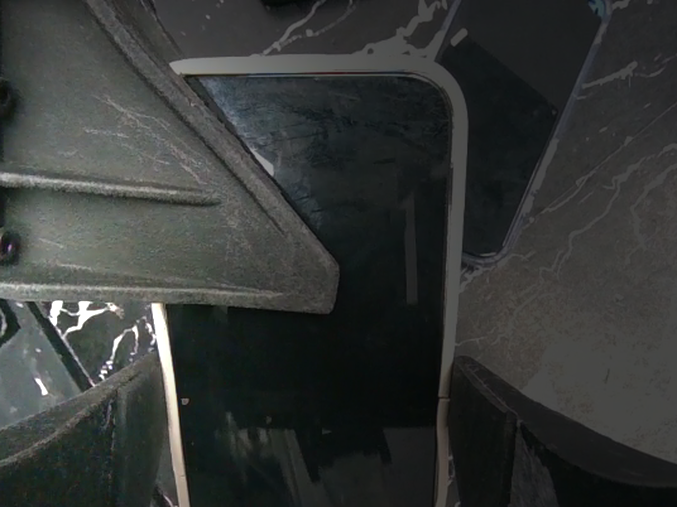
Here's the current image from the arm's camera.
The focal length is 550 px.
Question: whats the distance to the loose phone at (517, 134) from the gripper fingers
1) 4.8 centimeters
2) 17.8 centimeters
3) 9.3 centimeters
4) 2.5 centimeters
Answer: 2

